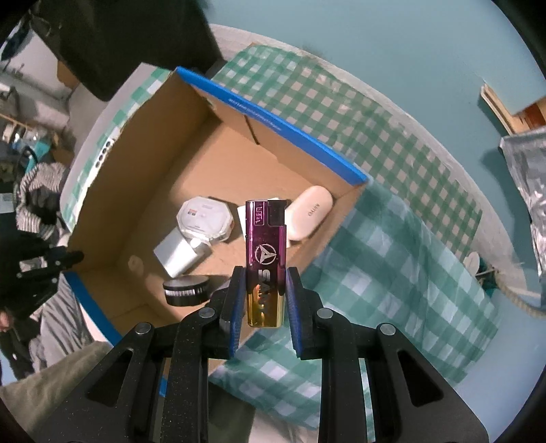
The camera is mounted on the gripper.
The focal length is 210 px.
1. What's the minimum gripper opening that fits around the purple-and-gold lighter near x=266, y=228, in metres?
approx. 0.021 metres
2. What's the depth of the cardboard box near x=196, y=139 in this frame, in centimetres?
approx. 27.8 centimetres
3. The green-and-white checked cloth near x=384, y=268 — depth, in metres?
approx. 0.241 metres
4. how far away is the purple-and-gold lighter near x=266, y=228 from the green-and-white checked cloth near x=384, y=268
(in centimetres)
approx. 21.2 centimetres
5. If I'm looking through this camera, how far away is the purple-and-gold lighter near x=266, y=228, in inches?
approx. 4.4 inches
